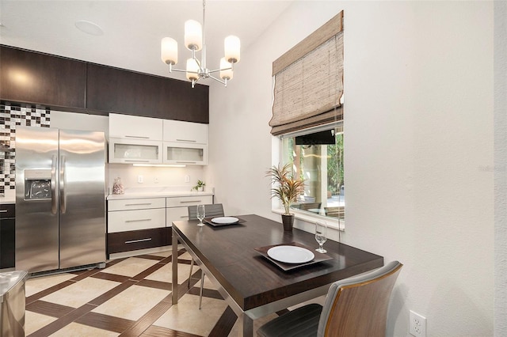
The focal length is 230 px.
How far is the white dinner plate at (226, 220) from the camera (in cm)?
200.4
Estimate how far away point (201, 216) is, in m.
1.924
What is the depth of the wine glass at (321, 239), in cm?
134.6
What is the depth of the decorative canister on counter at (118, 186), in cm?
351.4
